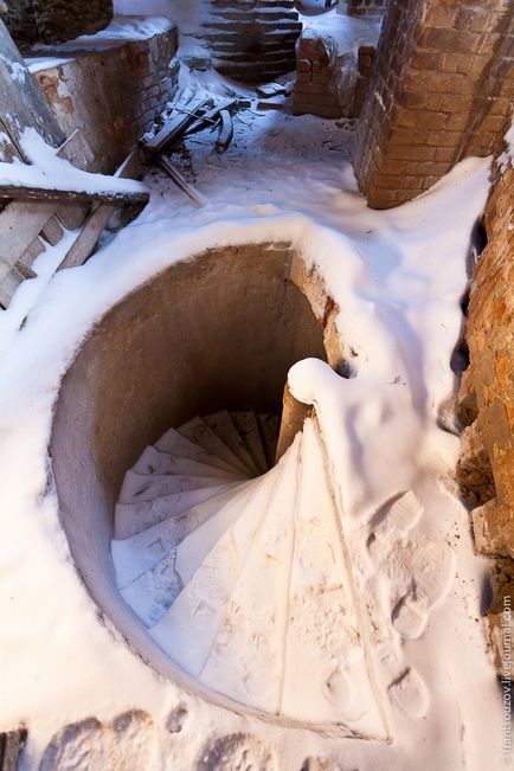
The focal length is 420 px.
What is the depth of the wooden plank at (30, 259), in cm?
254.9
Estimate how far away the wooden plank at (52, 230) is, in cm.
267.4
